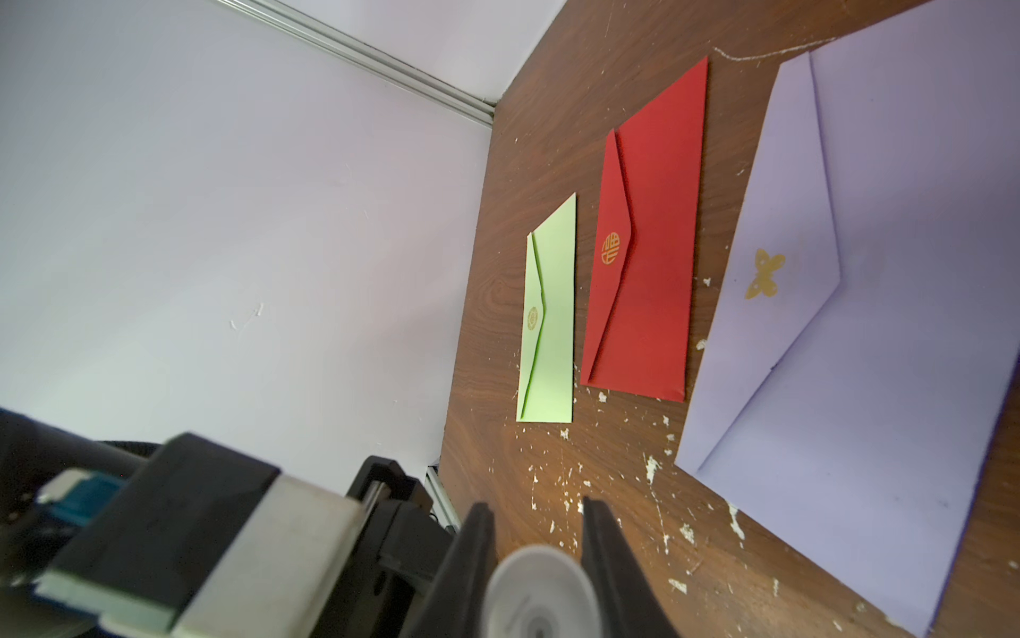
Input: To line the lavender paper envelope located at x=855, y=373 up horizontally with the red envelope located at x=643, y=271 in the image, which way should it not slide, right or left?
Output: right
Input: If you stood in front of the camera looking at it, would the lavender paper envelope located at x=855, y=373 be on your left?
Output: yes
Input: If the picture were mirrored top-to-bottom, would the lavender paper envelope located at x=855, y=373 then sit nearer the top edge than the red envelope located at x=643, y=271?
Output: yes
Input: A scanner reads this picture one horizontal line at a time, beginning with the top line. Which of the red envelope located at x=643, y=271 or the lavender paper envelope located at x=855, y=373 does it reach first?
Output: the red envelope
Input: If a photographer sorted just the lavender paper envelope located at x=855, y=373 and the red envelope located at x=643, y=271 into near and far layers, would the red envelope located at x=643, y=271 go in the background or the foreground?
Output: the background
